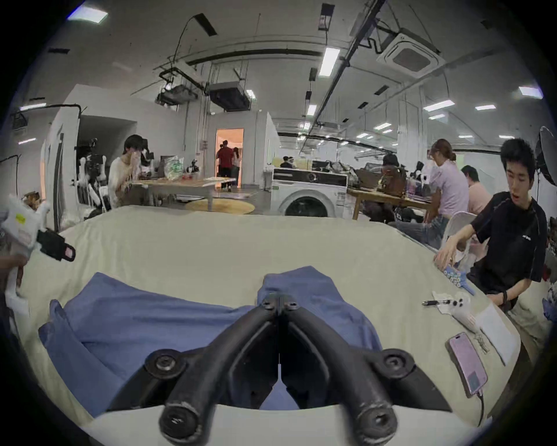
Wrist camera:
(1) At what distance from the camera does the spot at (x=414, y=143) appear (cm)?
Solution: The depth is 422.7cm.
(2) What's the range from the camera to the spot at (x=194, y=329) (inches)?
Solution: Approximately 8.7in.
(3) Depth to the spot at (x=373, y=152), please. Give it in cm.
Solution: Somewhere near 651.3cm.
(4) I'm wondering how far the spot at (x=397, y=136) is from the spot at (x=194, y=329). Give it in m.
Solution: Estimated: 8.079m.
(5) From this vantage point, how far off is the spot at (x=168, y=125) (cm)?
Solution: Roughly 413.6cm from the viewpoint.
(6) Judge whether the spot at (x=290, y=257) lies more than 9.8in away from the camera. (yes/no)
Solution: Yes
